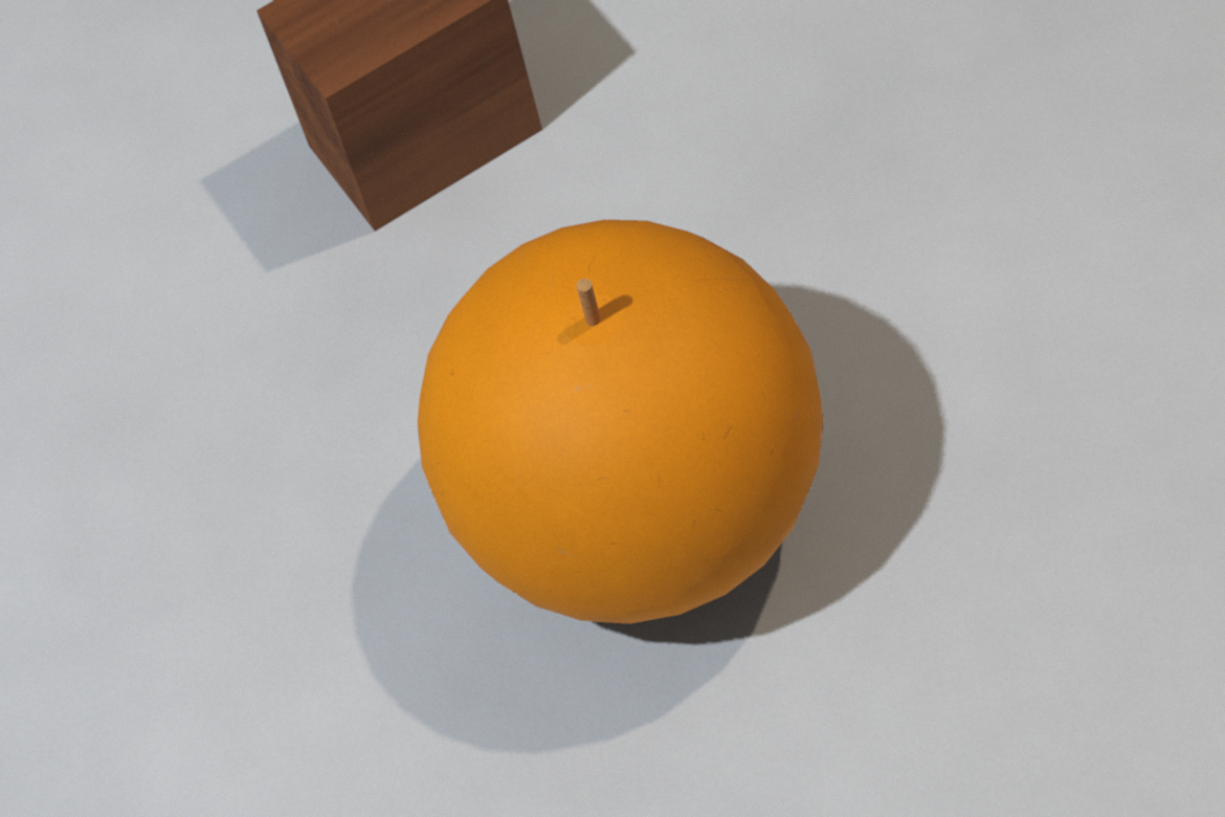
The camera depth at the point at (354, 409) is 0.520 m.
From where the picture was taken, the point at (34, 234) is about 0.553 m away.
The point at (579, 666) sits 0.485 m from the camera.
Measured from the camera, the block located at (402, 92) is 0.516 m away.
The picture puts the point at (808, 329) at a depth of 0.515 m.
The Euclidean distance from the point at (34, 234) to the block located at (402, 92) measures 0.089 m.
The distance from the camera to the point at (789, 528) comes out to 0.466 m.
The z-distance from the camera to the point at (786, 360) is 0.454 m.
